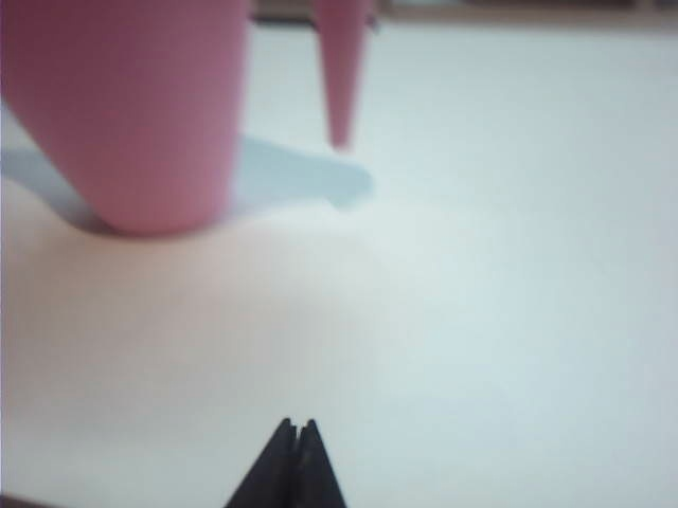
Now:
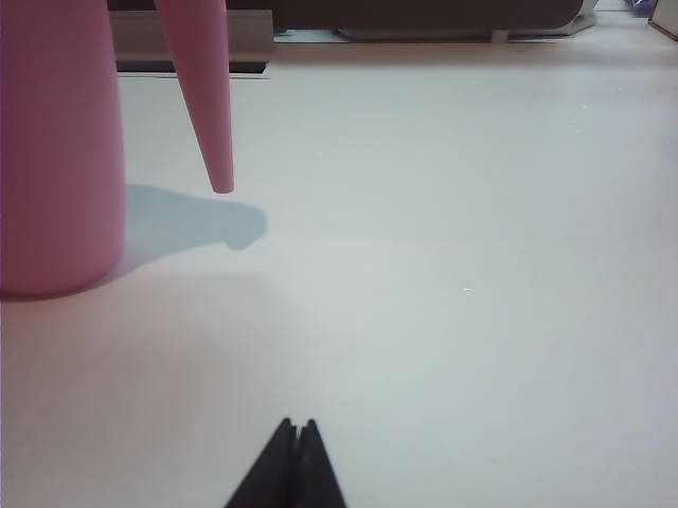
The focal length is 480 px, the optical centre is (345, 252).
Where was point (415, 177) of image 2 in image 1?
[541, 148]
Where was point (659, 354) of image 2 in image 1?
out of view
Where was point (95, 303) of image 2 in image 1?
[195, 251]
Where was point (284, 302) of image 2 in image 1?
[389, 273]
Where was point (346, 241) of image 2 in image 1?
[460, 214]
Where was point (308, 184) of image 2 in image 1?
[418, 147]
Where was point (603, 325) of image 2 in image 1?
out of view
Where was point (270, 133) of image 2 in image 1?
[378, 89]
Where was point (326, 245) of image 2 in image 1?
[437, 215]
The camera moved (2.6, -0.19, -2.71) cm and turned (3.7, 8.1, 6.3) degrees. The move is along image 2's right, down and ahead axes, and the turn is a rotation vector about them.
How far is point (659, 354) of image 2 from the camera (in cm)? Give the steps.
Same point in image 1: out of view, so can't triangulate
Estimated depth ≈ 25.9 cm
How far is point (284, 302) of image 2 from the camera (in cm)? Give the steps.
Same point in image 1: (389, 273)
Lens distortion: small
Corrected for the turn = (389, 273) rotated by (-3.7, -8.1, -6.3) degrees = (325, 303)
Disparity in x = 325 - 284 = 41 px
Pixels from centre = 325 - 345 = -20 px
Depth = (focal length · move right - pixels from centre · move ahead) / disparity = (480 · 2.6 - (-20) · (-2.71)) / 41 = (1248 - 54.2) / 41 = 1193.8 / 41 = 29.1 cm
